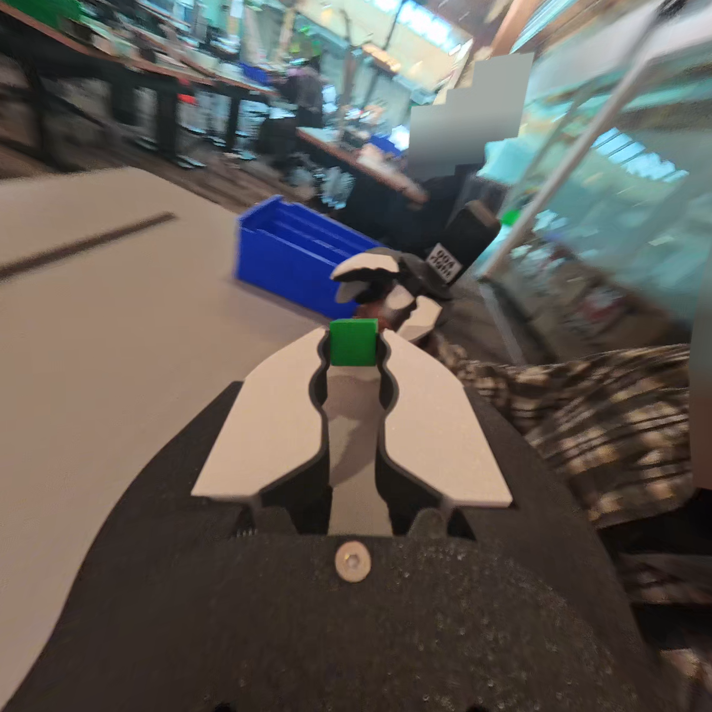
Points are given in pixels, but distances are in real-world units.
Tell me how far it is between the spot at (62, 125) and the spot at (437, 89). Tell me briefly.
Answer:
About 15.8 feet.
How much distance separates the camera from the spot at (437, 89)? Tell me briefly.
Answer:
Close to 15.1 feet.
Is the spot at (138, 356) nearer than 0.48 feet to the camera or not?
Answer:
No
